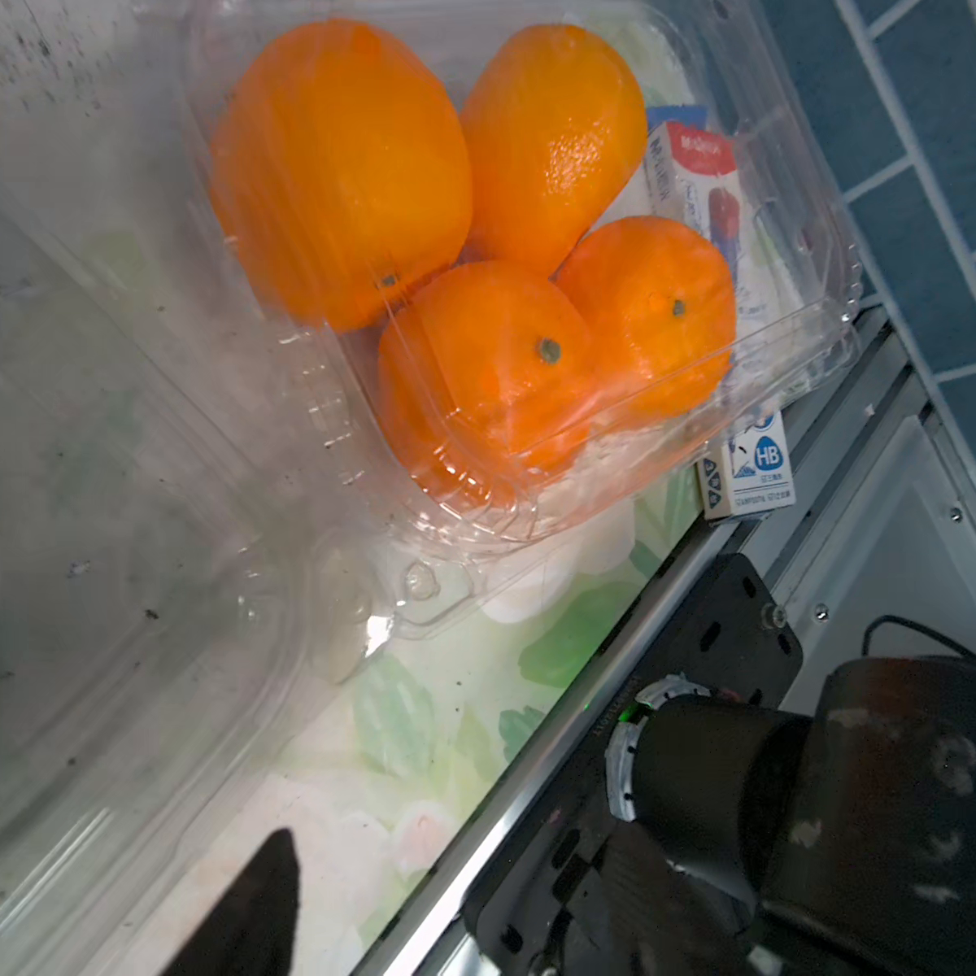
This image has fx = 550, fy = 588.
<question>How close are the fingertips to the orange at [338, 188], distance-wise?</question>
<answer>13.8 cm</answer>
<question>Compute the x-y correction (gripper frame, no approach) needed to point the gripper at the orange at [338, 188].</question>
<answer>2.9 cm left / 9.6 cm up</answer>
